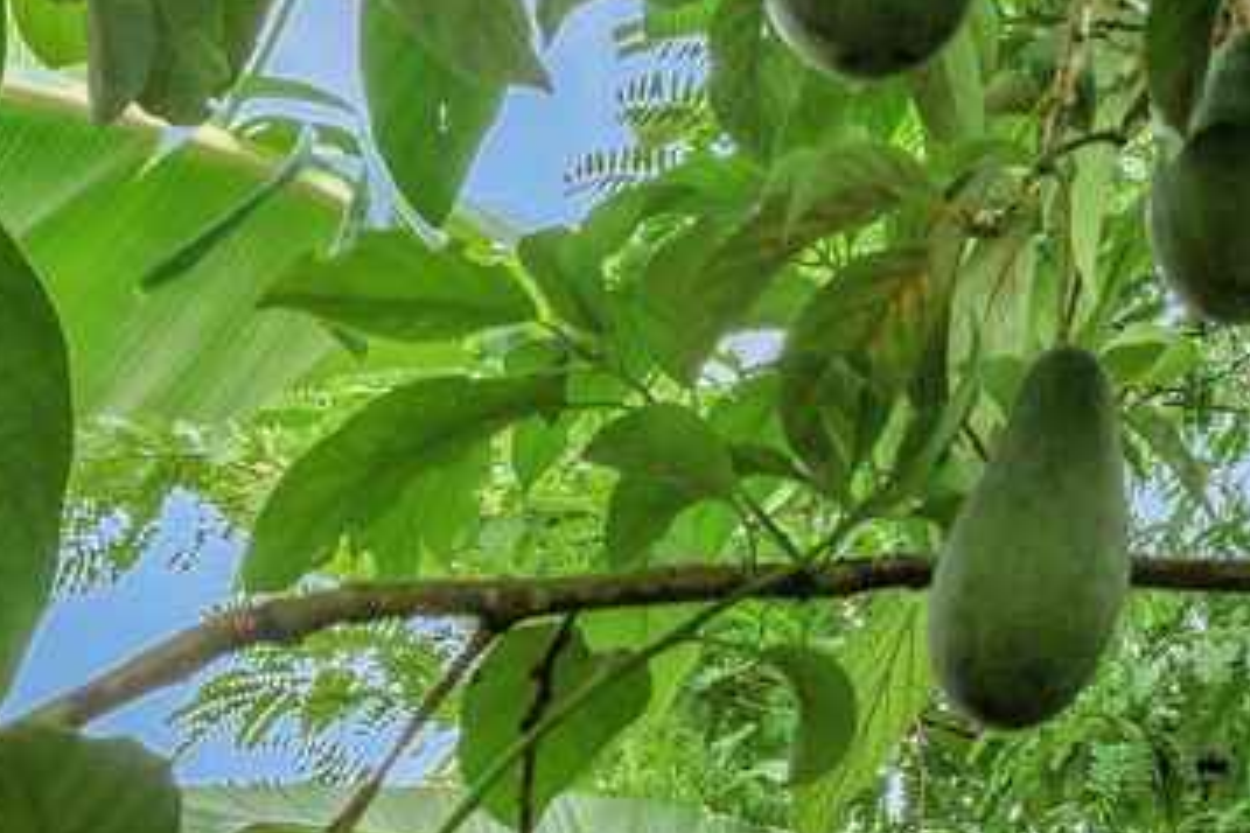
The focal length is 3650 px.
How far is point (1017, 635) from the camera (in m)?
1.21
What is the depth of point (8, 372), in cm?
130.4
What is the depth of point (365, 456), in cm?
142.3
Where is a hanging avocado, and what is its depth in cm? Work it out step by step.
Pixel: (1038, 551)
Opposite edges: (996, 729), (1083, 348)
Size in the image = √((1083 − 996)² + (729 − 348)²) = 391 px
Actual size ≈ 13.1 cm
Distance = focal length × actual size ÷ size in the image = 3650 × 13.1 ÷ 391 = 122.3 cm
